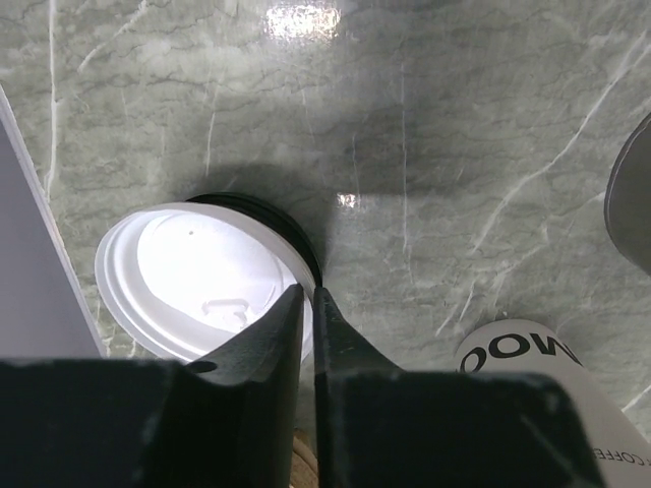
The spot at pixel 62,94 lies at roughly 18.5 centimeters from the camera.
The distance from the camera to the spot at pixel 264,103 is 17.8 centimeters.
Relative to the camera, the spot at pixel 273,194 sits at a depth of 19.9 centimeters.
